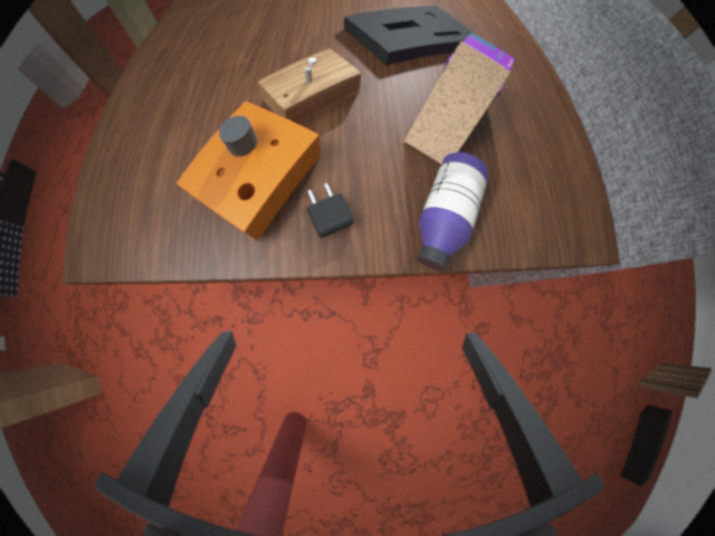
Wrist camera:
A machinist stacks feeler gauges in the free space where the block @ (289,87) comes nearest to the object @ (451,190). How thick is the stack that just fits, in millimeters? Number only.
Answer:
148
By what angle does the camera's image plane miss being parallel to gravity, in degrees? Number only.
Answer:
82
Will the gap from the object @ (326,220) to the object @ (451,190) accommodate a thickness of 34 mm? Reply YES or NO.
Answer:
YES
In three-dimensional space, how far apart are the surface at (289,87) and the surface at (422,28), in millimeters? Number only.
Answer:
270
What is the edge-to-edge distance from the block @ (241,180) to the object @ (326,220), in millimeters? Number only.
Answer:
18
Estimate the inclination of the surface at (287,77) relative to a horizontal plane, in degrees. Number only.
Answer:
0
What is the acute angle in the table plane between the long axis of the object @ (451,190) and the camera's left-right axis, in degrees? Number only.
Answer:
65
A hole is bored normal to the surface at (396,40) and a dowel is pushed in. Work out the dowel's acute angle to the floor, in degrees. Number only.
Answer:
90
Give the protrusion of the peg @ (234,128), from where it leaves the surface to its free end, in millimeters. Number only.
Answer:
29
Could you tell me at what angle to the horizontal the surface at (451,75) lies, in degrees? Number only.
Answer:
55
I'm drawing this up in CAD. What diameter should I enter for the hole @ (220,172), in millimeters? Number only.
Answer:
11
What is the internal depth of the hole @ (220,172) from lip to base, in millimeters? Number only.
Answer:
6
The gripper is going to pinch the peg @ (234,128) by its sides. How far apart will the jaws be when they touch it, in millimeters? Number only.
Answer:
33
